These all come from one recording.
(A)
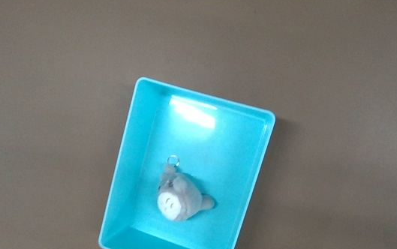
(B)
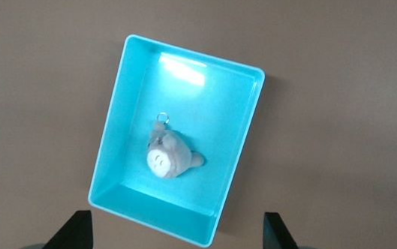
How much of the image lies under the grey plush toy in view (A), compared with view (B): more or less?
Less.
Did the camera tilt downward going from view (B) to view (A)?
No.
